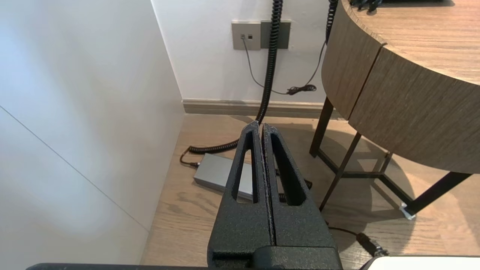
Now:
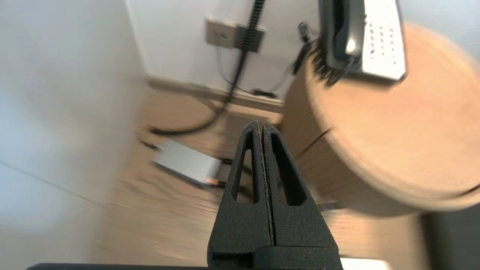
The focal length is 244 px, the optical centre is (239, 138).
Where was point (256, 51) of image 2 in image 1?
[286, 47]
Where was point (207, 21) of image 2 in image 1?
[232, 25]
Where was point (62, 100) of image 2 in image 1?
[100, 95]
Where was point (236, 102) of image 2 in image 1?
[274, 112]
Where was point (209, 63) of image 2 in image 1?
[240, 73]
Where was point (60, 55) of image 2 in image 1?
[98, 51]
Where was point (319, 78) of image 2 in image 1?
[359, 8]
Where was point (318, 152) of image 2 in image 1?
[378, 83]
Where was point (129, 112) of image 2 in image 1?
[168, 131]
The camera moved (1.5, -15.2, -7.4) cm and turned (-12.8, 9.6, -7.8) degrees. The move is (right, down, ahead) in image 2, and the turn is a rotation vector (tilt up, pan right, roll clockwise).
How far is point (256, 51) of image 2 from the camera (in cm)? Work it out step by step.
Same point in image 1: (286, 47)
Lens distortion: small
Without the rotation = (286, 47) rotated by (12.8, -9.6, 7.8) degrees = (264, -13)
Disparity in y = -13 - 51 = -64 px
Pixels from centre = -13 - 138 = -151 px
Depth = (focal length * move down - pixels from centre * move ahead) / disparity = (244 * (-15.2) - (-151) * (-7.4)) / (-64) = (-3708.8 - 1117.4) / (-64) = -4826.2 / (-64) = 75.4 cm
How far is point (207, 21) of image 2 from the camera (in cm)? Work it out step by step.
Same point in image 1: (232, 25)
Lens distortion: small
Without the rotation = (232, 25) rotated by (12.8, -9.6, 7.8) degrees = (209, -56)
Disparity in y = -56 - 21 = -77 px
Pixels from centre = -56 - 138 = -194 px
Depth = (focal length * move down - pixels from centre * move ahead) / disparity = (244 * (-15.2) - (-194) * (-7.4)) / (-77) = (-3708.8 - 1435.6) / (-77) = -5144.4 / (-77) = 66.8 cm
